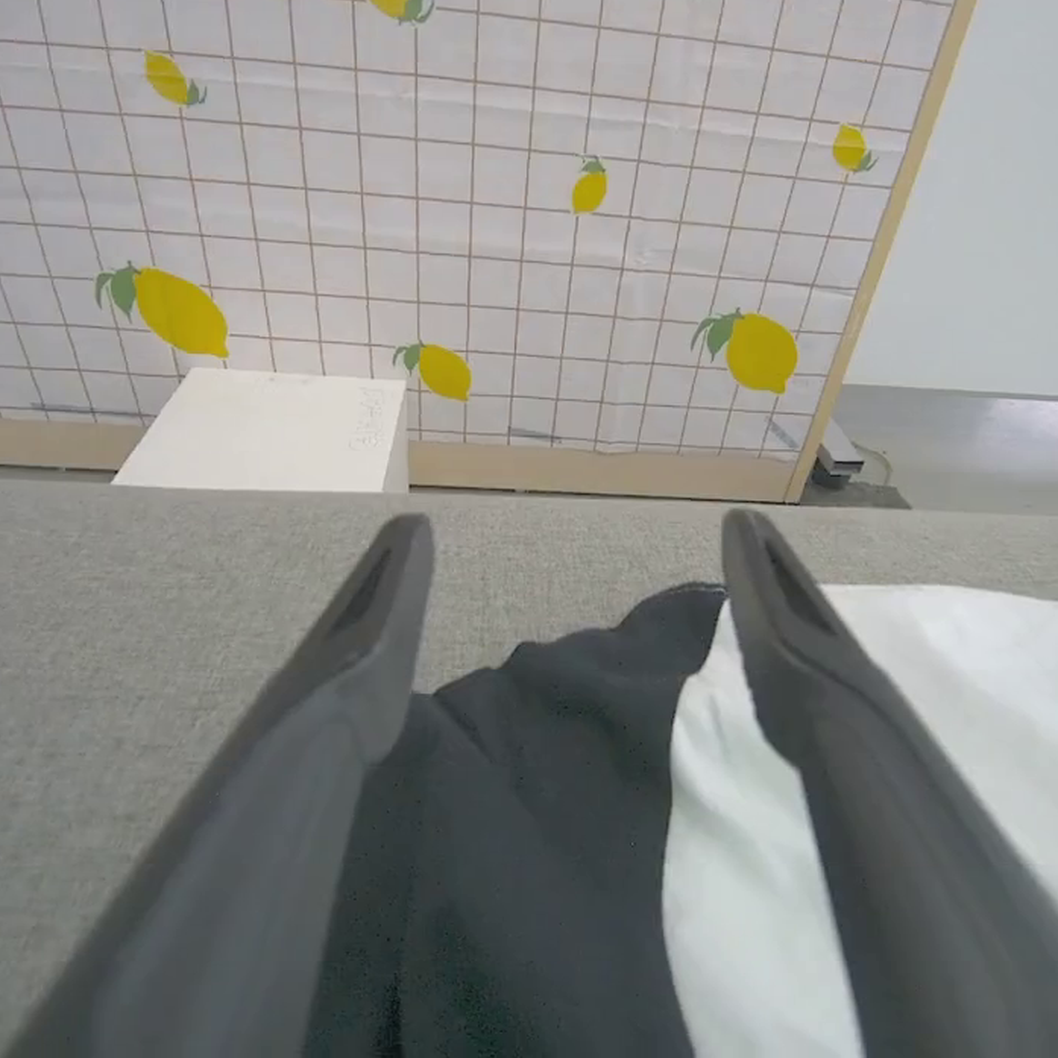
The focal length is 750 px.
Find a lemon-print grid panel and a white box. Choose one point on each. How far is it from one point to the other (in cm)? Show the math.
Lemon-print grid panel: at (263, 147), depth ≈ 65.6 cm
White box: at (263, 428), depth ≈ 71.5 cm
Difference in the image plane ≈ 24.4 cm
Depth difference = 71.5 - 65.6 = 5.9 cm
Straight-line distance = sqrt(difference in the image plane^2 + depth difference^2) = sqrt(24.4^2 + 5.9^2) = 25.1 cm
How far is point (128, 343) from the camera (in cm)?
76.0
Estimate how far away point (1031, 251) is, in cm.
94.1
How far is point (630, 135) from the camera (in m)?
0.67
